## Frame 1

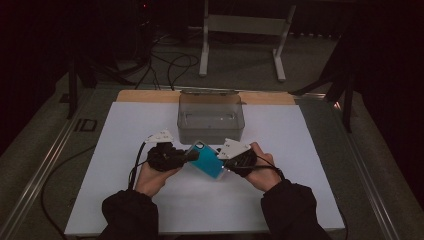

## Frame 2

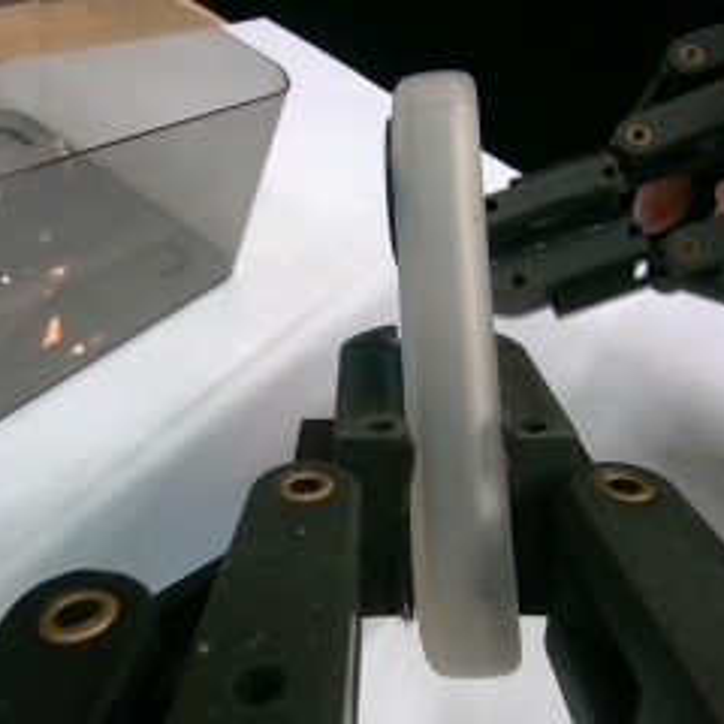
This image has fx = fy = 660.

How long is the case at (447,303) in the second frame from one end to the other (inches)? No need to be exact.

3

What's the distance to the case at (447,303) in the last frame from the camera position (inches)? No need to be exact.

3

